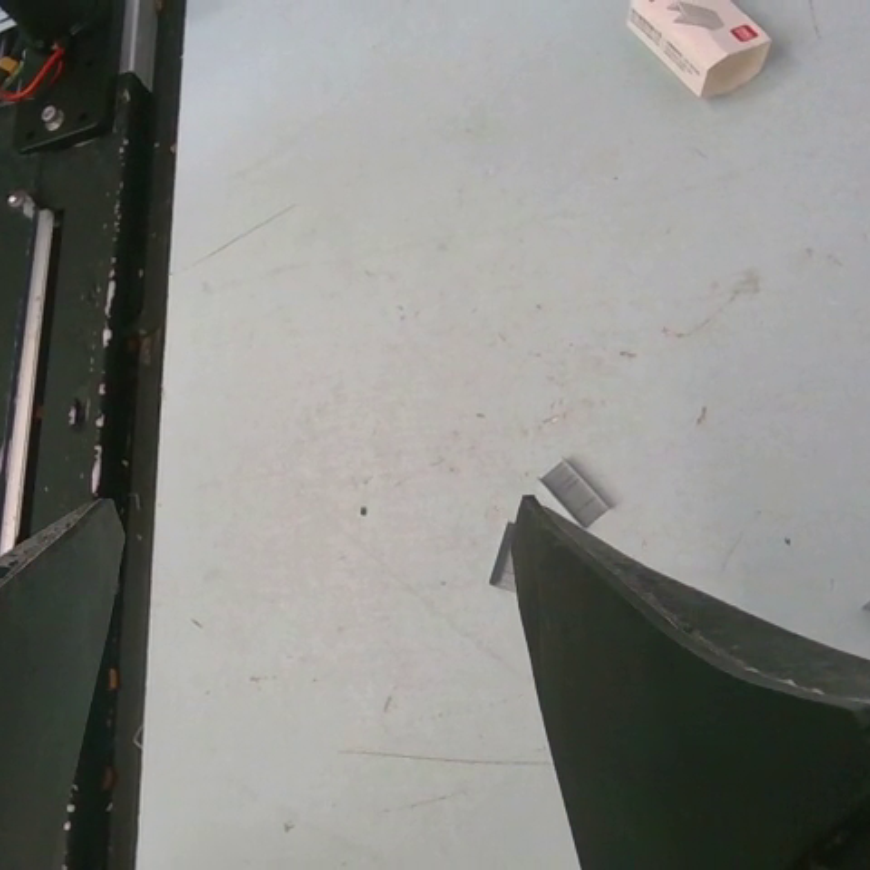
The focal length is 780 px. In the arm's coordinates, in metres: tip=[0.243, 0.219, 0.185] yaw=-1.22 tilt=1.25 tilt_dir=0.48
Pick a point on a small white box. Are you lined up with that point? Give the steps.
Small white box: pixel (702, 35)
Where the gripper would land if lowered vertically: (481, 617)
Offset right in the picture ≈ 0.111 m
Offset up in the picture ≈ 0.224 m
Picture right, in the arm's axes = (cos(yaw), sin(yaw)) = (cos(-1.22), sin(-1.22)) = (0.344, -0.939)
Picture up, in the arm's axes = (-sin(yaw), cos(yaw)) = (0.939, 0.344)
Move = offset right · picture right + offset up · picture up = 0.111 · (0.344, -0.939) + 0.224 · (0.939, 0.344) = (0.249, -0.027) m
Goal = tip + move = (0.243, 0.219) + (0.249, -0.027) = (0.492, 0.192) m
Length of the move = √(0.249² + (-0.027)²) = 0.250 m
Lined up (within 0.02 m)? 0.250 ≥ 0.02, so no
